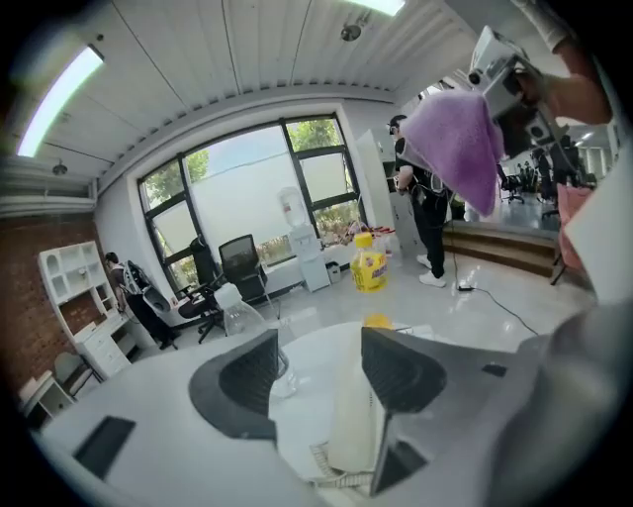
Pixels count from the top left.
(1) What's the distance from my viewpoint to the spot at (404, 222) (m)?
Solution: 1.945m
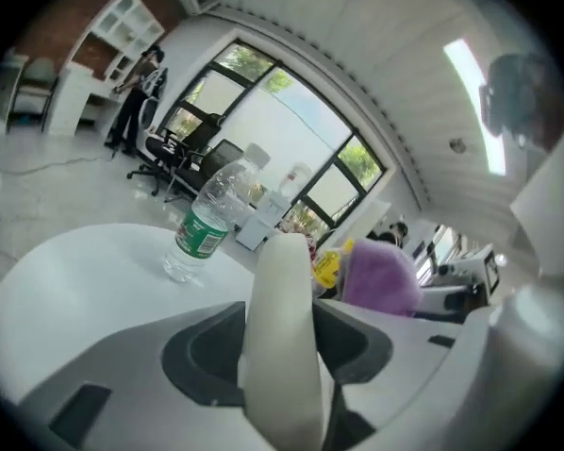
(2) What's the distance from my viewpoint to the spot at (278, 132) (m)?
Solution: 2.082m
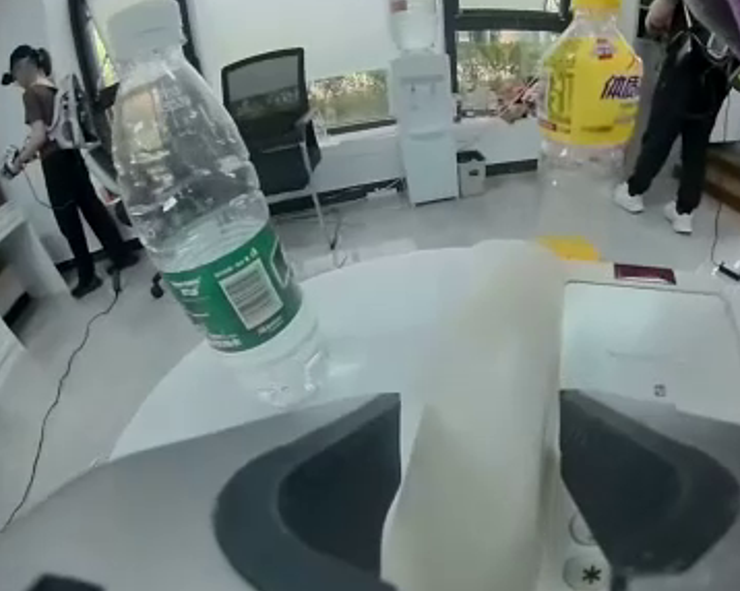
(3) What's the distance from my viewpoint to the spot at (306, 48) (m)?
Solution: 1.771m
